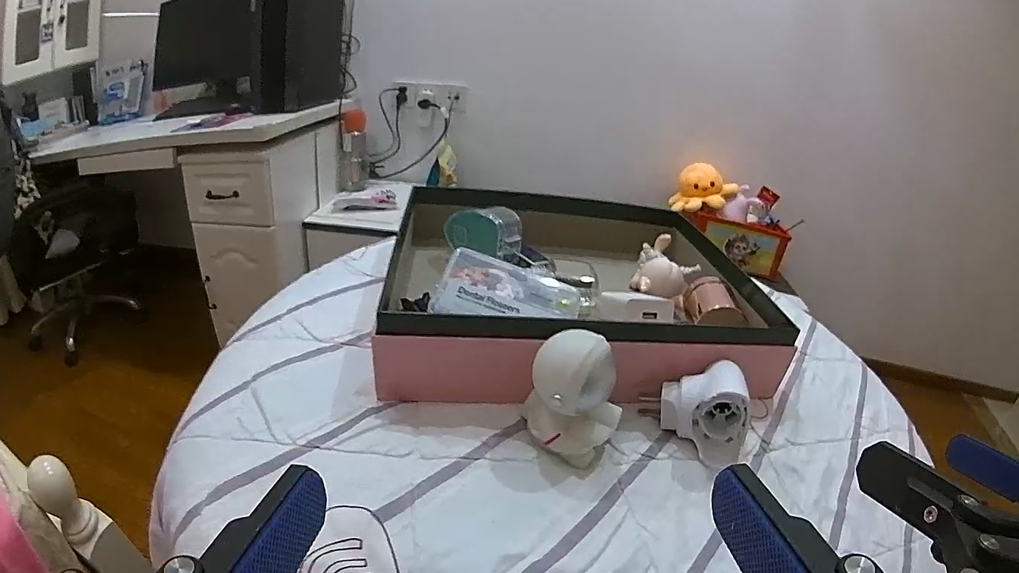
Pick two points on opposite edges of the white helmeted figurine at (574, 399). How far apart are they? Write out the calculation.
Real span ≈ 6.8 cm
Edges: (562, 457), (589, 331)
Apparent span = √((589 - 562)² + (457 - 331)²) = 129 px
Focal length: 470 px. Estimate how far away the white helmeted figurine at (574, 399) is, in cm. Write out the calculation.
Depth = focal length · real span / apparent span = 470 · 6.8 / 129 = 24.8 cm
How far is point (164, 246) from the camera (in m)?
1.730
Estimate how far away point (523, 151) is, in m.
1.403
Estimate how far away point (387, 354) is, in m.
0.249
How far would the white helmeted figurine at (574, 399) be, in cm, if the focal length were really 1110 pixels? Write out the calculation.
Depth = focal length · real span / apparent span = 1110 · 6.8 / 129 = 58.5 cm
